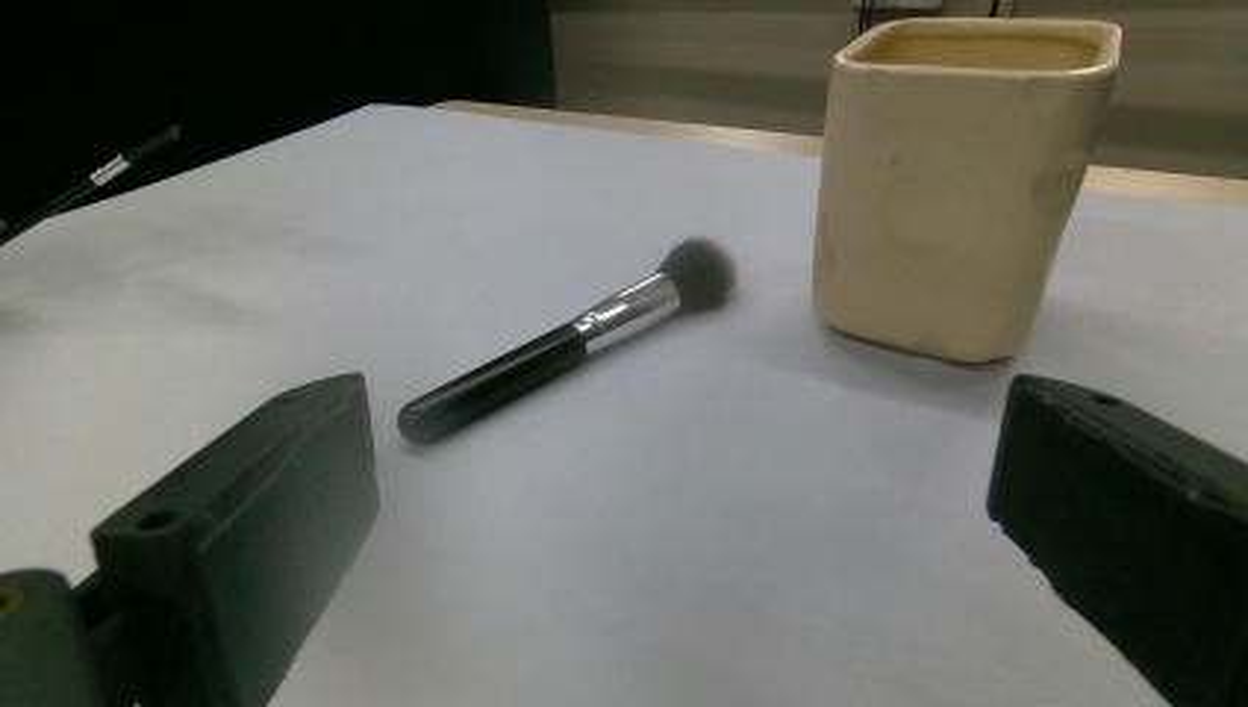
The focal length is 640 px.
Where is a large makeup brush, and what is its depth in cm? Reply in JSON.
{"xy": [687, 287], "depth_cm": 28.8}
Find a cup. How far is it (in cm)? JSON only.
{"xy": [969, 98], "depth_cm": 19.1}
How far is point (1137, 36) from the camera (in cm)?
115.1
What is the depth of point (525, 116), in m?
0.665
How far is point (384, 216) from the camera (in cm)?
42.4
